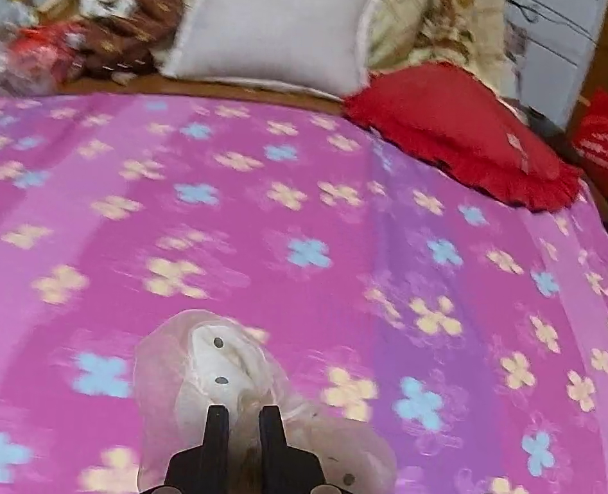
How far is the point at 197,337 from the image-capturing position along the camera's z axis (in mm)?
122

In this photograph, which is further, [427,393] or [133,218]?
[133,218]

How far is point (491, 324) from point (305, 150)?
0.988ft

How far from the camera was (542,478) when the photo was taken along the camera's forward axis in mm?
222

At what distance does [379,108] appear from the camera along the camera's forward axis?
0.608m

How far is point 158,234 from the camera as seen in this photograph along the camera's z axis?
1.091 ft

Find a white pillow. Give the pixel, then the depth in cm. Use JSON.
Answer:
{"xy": [276, 23], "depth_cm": 73.4}

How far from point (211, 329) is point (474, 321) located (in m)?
0.275

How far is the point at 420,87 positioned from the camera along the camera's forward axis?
2.046ft

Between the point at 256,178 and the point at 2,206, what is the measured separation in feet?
0.923

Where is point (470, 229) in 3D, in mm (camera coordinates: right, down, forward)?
(195, -26, 437)

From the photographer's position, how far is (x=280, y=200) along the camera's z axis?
40.1cm

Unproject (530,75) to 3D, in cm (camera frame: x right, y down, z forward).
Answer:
(66.5, -51.5, 93.1)

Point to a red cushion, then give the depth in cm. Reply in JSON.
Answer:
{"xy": [462, 139], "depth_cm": 53.8}

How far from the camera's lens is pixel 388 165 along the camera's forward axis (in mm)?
506

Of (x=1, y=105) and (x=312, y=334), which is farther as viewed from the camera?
(x=1, y=105)

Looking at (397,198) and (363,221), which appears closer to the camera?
(363,221)

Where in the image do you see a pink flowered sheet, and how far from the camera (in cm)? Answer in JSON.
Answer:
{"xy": [295, 222], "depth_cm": 37.7}

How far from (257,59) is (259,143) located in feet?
1.135

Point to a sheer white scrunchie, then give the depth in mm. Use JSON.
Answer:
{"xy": [212, 370], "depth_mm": 120}

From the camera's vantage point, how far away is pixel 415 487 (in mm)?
207
